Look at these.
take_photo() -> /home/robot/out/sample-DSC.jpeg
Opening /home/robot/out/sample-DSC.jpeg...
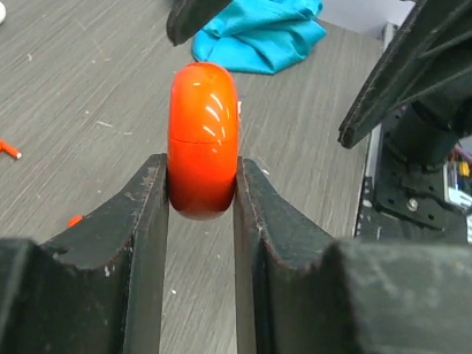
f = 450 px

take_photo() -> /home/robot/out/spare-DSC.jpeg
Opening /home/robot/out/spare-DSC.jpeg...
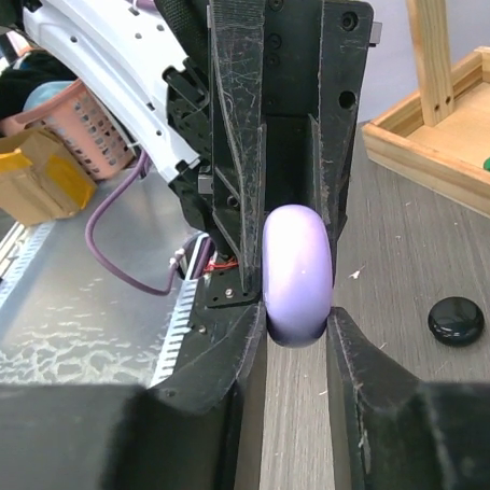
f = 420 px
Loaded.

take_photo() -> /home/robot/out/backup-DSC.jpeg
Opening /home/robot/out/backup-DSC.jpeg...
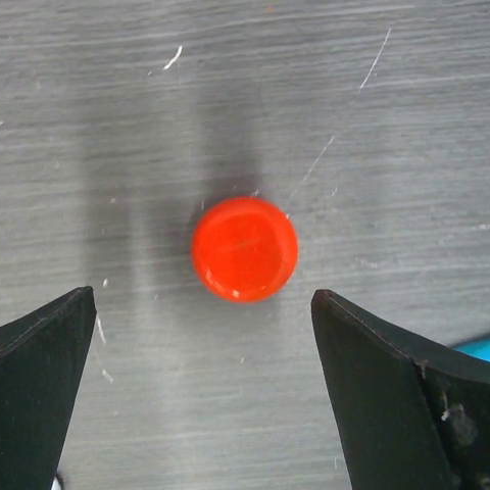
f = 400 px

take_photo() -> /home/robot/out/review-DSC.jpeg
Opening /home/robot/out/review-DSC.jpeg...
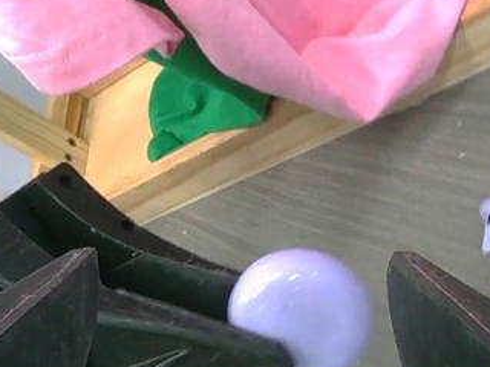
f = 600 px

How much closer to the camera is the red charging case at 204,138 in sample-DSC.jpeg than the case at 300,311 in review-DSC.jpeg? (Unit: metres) 0.077
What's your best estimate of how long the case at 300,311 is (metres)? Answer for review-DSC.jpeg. 0.048
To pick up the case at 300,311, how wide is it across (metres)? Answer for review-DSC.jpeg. 0.034
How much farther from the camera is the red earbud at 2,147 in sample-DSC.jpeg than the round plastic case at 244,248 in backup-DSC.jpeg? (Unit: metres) 0.233
